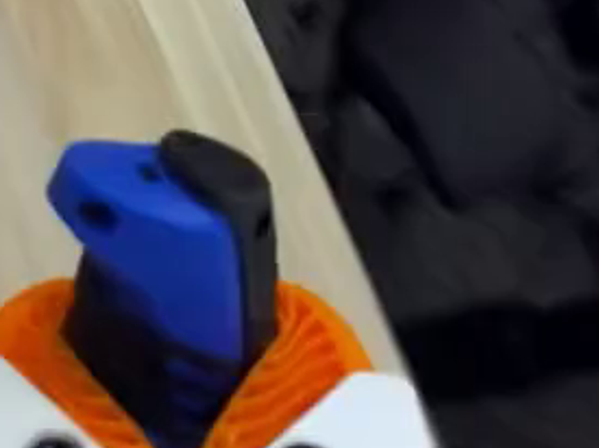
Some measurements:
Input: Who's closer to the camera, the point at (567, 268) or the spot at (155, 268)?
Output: spot at (155, 268)
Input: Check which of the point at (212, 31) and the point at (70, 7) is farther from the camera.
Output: point at (212, 31)
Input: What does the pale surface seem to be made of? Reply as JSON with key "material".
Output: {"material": "wood"}
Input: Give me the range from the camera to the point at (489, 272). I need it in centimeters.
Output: 207.5
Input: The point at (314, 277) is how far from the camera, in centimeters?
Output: 50.8
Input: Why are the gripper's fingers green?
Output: They're orange, not green.
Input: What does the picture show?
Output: A blue and black object between the orange fingers of a gripper, over a pale wooden surface with a dark area to the right.
